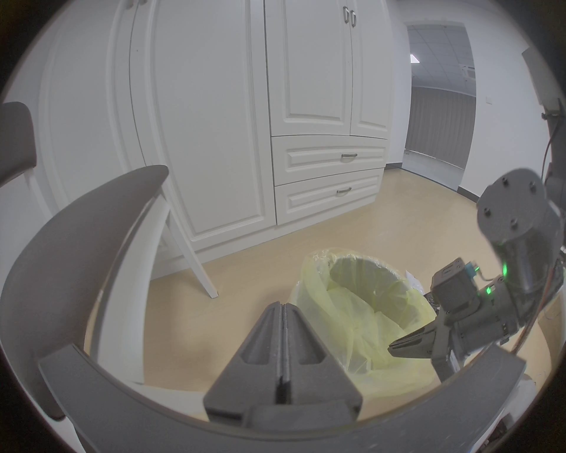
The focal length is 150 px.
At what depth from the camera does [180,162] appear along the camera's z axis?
38.1 cm

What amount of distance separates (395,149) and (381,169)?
1.509 m

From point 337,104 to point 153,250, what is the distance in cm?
75.0

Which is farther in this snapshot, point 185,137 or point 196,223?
point 196,223

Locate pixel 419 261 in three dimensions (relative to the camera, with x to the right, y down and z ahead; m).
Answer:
(0.627, 0.159, 0.541)

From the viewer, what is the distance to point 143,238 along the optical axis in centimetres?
15.1

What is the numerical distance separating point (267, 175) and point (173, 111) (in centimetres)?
36.7

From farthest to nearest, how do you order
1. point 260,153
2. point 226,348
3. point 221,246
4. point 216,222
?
1. point 221,246
2. point 216,222
3. point 260,153
4. point 226,348

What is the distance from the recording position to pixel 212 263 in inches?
24.15

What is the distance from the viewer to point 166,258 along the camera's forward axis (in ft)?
1.649

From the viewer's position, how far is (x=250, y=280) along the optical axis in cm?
54.2

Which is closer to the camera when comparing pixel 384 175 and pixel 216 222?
pixel 216 222

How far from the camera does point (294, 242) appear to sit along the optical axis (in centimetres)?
70.8

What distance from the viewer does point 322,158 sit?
61.0 cm

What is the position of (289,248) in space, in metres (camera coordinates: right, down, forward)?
(0.030, 0.096, 0.678)

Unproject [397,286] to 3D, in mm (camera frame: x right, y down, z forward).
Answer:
(216, 112, 234)

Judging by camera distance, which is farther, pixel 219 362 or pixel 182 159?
pixel 182 159

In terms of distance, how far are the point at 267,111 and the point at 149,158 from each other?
38.6 cm

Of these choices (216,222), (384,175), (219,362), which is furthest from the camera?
(384,175)

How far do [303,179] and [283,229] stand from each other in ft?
0.819

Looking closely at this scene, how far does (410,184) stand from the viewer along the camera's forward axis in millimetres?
1387

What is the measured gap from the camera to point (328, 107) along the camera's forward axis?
49.6cm

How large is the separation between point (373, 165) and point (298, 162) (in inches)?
21.56
